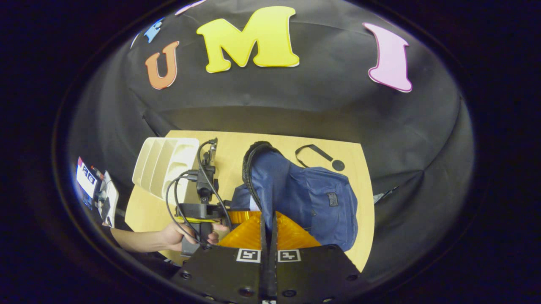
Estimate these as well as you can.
Prompt: Work out how far the thin black strap at (322, 153) is from the camera's viewpoint.
Response: approx. 0.561 meters

Prompt: depth of the point at (337, 106)
Response: approx. 0.421 meters

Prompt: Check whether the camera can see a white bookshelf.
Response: no

Prompt: How far does the point at (341, 168) lie from the point of view of this shot?
Response: approx. 0.511 meters

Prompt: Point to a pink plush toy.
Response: I can't find the pink plush toy in this picture.

Prompt: How far off is the light wooden table at (363, 198) from whoever took this picture?
Response: approx. 0.429 meters

